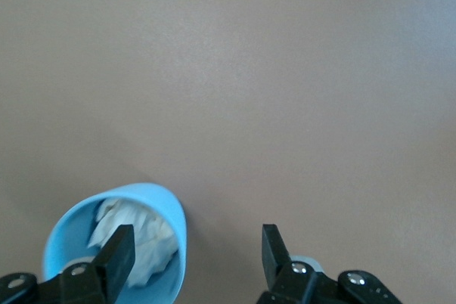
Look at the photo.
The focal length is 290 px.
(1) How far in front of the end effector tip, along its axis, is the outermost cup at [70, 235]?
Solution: 0.012 m
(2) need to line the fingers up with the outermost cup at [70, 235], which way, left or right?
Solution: left
